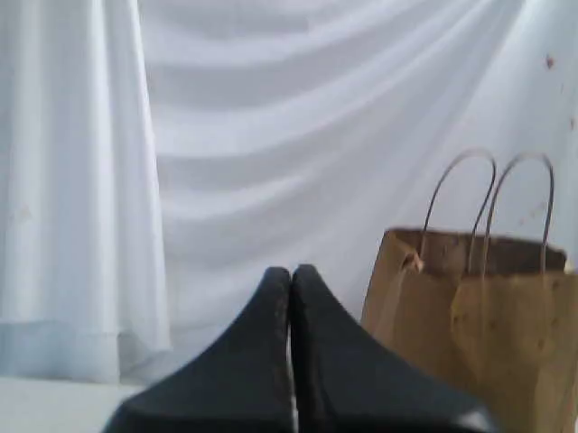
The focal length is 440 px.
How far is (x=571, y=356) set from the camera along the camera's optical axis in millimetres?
450

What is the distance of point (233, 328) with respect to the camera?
0.270 ft

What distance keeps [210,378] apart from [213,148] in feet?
2.547

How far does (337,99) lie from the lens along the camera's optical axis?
82.9 centimetres

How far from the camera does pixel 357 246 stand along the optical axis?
857 mm

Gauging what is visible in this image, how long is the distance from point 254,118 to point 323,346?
0.772 m

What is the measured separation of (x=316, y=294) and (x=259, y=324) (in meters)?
0.018

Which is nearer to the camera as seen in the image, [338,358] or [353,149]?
[338,358]

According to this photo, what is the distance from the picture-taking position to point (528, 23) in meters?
0.810

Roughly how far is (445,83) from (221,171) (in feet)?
1.470

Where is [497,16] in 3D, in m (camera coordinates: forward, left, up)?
(0.805, -0.376, 0.323)

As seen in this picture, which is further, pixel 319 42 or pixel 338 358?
pixel 319 42

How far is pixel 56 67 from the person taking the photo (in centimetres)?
71.1

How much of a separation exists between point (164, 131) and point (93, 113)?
131 mm

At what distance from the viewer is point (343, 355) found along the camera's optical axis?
72 mm

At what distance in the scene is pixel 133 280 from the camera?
2.561 feet

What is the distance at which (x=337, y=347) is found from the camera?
0.247 ft

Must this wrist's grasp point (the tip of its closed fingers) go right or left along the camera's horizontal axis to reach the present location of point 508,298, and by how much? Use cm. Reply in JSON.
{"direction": "right", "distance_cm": 21.4}

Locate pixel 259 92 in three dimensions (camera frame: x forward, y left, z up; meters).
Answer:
(0.812, 0.051, 0.190)

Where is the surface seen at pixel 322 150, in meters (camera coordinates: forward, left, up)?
(0.841, -0.067, 0.088)

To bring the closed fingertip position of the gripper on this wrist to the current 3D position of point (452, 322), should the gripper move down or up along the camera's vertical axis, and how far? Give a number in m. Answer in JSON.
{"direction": "down", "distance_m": 0.085}

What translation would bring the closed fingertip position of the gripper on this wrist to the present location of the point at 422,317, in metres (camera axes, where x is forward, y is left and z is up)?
(0.284, -0.120, -0.077)

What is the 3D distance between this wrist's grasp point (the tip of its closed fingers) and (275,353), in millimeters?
47

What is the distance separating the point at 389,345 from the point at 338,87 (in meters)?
0.536

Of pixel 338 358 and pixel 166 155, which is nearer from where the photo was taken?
pixel 338 358
